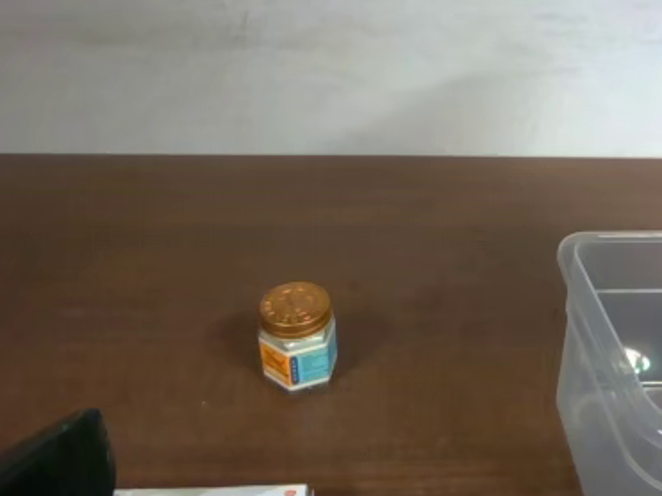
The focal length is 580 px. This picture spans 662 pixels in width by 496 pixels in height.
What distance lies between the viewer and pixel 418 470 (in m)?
0.291

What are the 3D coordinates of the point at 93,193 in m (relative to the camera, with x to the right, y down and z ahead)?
(-0.224, -0.053, 0.581)

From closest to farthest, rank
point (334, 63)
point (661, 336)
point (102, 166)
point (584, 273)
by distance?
1. point (584, 273)
2. point (661, 336)
3. point (334, 63)
4. point (102, 166)

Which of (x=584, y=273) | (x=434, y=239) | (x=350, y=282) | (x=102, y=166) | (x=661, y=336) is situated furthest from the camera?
(x=102, y=166)

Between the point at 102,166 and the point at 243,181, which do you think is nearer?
the point at 243,181

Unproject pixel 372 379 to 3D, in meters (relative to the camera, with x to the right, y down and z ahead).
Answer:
(0.025, 0.078, 0.347)

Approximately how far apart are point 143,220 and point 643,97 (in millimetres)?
510

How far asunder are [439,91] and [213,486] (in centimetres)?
44.3

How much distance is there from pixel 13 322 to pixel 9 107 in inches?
13.08

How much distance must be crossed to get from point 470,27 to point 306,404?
1.337ft

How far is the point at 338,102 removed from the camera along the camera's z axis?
61.0cm

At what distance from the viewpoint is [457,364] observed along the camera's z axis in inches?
13.87

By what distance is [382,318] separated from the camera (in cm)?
39.6

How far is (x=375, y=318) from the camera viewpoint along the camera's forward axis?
39.7 cm

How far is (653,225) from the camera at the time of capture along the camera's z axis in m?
0.479

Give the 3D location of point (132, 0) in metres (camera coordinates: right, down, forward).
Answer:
(-0.190, -0.240, 0.578)

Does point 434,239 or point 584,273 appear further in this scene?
point 434,239

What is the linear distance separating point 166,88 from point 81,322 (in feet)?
0.985

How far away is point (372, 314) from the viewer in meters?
0.399

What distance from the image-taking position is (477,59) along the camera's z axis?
1.872ft

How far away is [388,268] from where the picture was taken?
0.447 metres

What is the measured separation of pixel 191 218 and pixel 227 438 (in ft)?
0.842

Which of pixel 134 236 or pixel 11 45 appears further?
pixel 11 45
